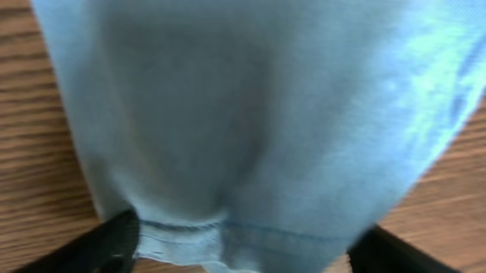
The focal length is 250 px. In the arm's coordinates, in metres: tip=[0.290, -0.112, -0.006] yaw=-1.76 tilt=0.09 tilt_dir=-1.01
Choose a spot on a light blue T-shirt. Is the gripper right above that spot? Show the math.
Light blue T-shirt: at (267, 112)
Where the gripper would land: (241, 224)
Error right in the picture ≈ 0.008 m
Error up in the picture ≈ 0.045 m
Picture right, in the arm's axes = (cos(yaw), sin(yaw)) = (cos(-1.76), sin(-1.76)) = (-0.188, -0.982)
Picture up, in the arm's axes = (-sin(yaw), cos(yaw)) = (0.982, -0.188)
Move = error right · picture right + error up · picture up = 0.008 · (-0.188, -0.982) + 0.045 · (0.982, -0.188) = (0.043, -0.016) m
Target = tip + move = (0.290, -0.112) + (0.043, -0.016) = (0.333, -0.128) m
Length of the move = √(0.043² + (-0.016)²) = 0.046 m
Lined up (within 0.02 m)? 0.046 ≥ 0.02, so no
